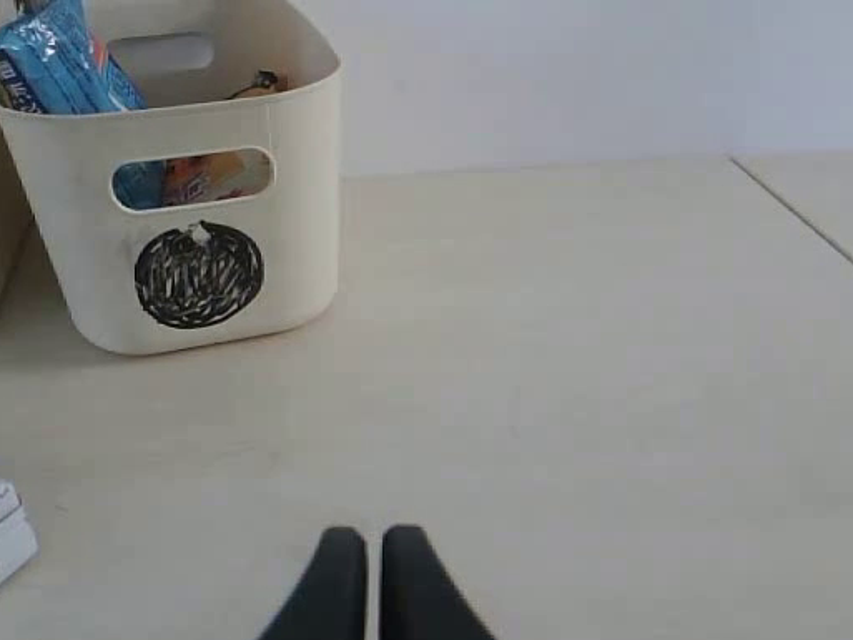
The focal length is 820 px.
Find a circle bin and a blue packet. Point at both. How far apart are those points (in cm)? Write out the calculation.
Circle bin: pixel (251, 258), depth ≈ 44.2 cm
Blue packet: pixel (52, 67), depth ≈ 41.8 cm
Difference across the image ≈ 13.4 cm
Depth difference = 44.2 − 41.8 = 2.4 cm
Straight-line distance = √(difference across the image² + depth difference²) = √(13.4² + 2.4²) = 13.6 cm
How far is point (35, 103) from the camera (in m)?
0.420
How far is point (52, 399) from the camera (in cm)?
43.9
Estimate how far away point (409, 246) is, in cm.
57.1
